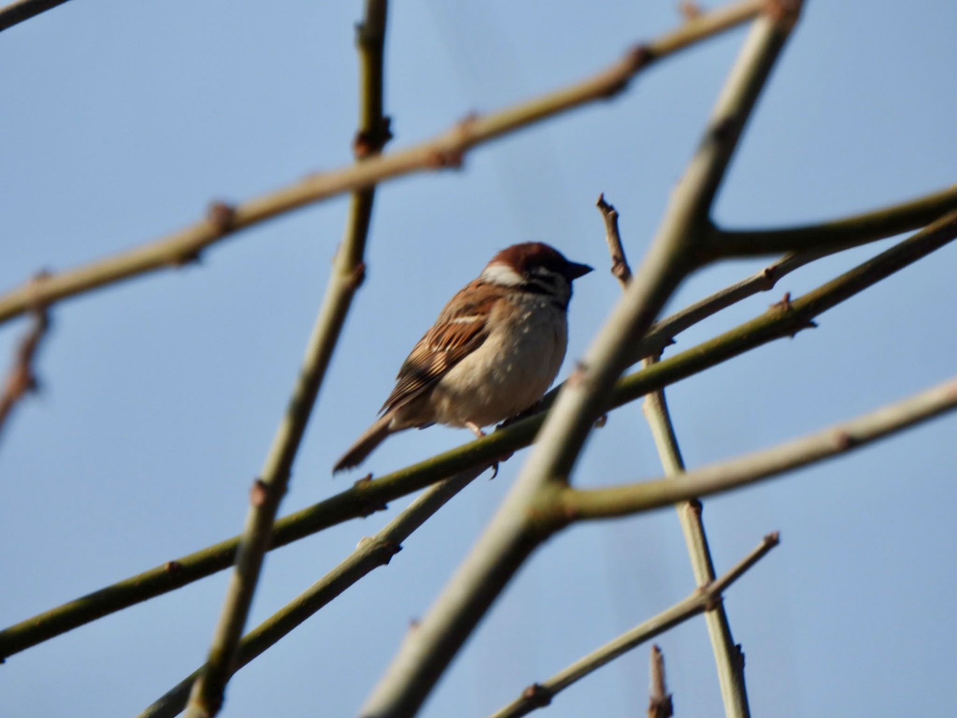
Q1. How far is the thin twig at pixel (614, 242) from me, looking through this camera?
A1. Somewhere near 64.8 cm.

